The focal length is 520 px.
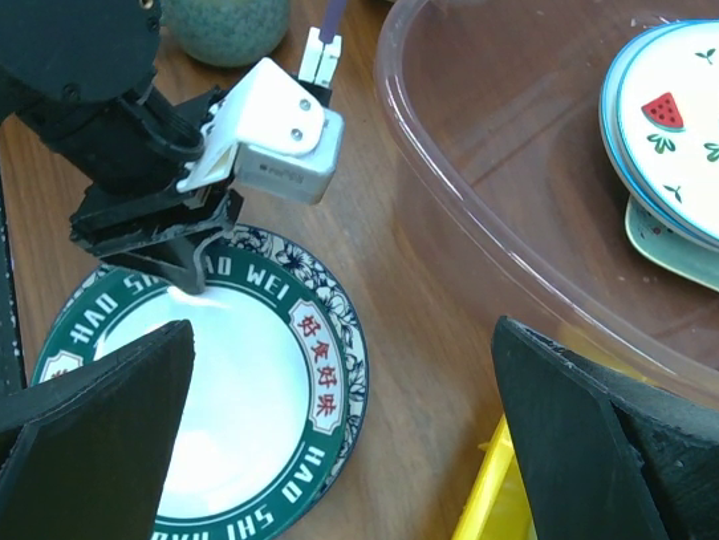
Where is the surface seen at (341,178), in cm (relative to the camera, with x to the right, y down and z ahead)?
(-1.4, -7.3, 41.7)

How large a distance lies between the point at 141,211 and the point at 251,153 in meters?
0.07

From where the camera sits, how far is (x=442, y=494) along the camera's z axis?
0.34m

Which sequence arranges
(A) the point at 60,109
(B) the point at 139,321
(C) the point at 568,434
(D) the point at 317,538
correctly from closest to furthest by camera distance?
(C) the point at 568,434, (A) the point at 60,109, (D) the point at 317,538, (B) the point at 139,321

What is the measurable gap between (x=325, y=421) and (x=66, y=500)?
0.848 ft

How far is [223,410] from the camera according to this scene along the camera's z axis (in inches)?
13.29

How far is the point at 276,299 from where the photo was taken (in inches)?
14.25

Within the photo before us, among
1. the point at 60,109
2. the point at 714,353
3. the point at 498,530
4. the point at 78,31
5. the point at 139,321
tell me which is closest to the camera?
the point at 78,31

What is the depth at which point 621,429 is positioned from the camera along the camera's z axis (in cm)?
8.1

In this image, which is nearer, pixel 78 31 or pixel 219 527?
pixel 78 31

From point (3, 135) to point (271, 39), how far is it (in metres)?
0.23

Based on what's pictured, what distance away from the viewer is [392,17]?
27.0 cm

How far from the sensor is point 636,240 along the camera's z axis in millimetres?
378

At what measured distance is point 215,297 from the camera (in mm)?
363

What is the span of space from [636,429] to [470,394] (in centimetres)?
29.4

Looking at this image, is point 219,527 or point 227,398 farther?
point 227,398

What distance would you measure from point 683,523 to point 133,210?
0.810 feet

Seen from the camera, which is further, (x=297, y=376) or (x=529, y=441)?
(x=297, y=376)

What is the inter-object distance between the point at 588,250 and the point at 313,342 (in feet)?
0.73

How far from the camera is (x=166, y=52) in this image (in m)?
0.45

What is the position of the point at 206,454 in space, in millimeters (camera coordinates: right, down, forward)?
(-97, 116, 325)

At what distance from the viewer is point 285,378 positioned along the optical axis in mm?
346

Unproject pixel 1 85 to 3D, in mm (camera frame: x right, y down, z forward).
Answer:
(-117, -60, 165)
